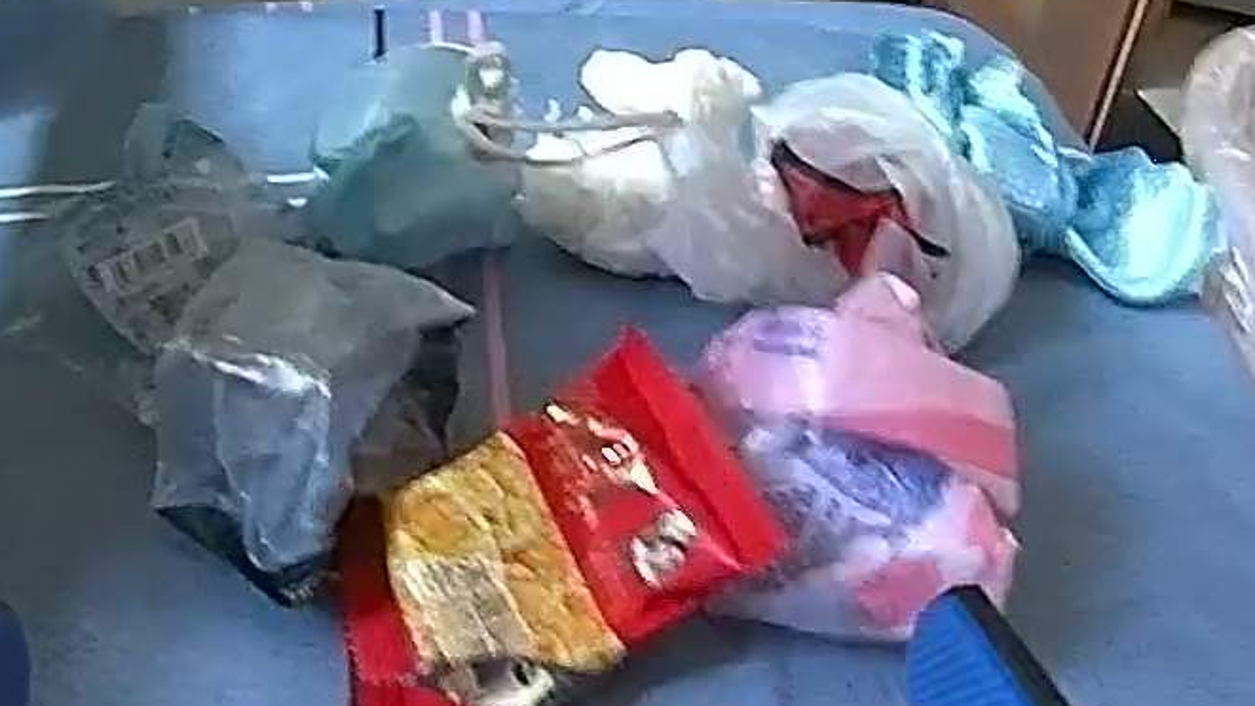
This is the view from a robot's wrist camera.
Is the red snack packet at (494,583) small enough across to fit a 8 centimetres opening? Yep.
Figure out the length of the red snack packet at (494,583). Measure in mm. The longest measurement of the red snack packet at (494,583) is around 87 millimetres.
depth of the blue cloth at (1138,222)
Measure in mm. The blue cloth at (1138,222) has a depth from the camera of 322 millimetres.
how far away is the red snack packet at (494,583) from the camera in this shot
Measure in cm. The red snack packet at (494,583) has a depth from the camera of 22.0 centimetres.
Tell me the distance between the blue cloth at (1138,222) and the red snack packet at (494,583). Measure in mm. Measured in 3D, the distance from the blue cloth at (1138,222) to the red snack packet at (494,583) is 242 millimetres.
